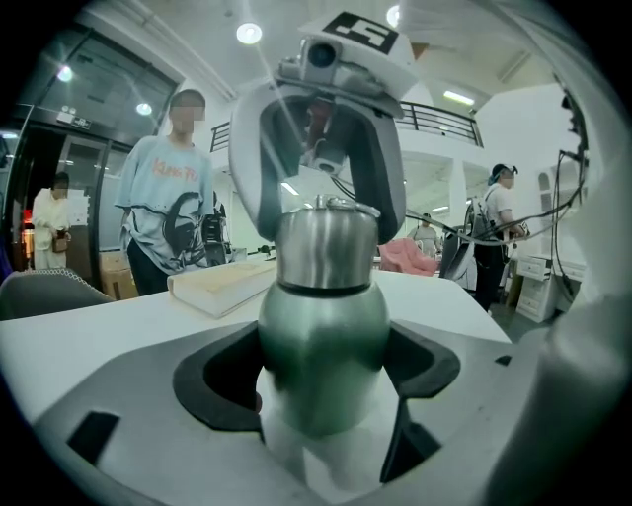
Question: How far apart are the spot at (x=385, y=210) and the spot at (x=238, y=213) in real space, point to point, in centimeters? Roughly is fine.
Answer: 479 centimeters

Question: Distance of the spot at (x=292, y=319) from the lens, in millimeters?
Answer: 69 millimeters

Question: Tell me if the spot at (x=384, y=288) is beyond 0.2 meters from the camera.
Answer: Yes

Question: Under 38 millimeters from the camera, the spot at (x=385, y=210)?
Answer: No

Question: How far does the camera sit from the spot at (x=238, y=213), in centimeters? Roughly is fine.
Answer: 404 centimeters

